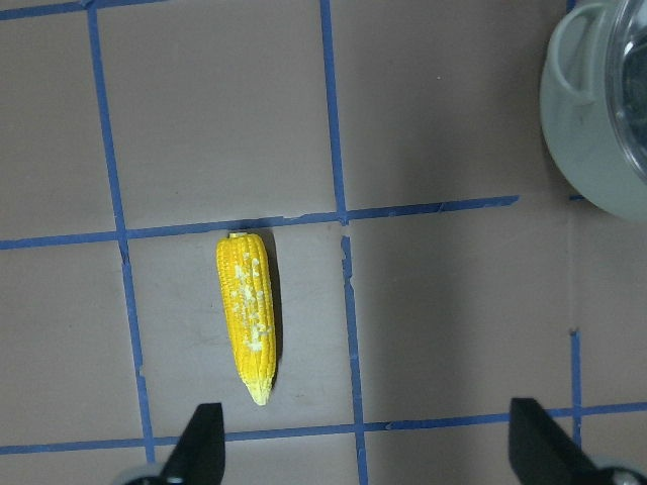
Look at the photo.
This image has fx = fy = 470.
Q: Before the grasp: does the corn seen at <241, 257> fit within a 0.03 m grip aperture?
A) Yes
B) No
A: B
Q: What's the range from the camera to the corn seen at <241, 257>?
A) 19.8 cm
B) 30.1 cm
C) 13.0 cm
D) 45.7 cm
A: D
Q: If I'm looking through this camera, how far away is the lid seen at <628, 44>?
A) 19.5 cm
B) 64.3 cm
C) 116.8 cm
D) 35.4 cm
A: D
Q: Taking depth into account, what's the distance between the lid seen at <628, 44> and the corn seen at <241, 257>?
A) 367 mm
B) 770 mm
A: A
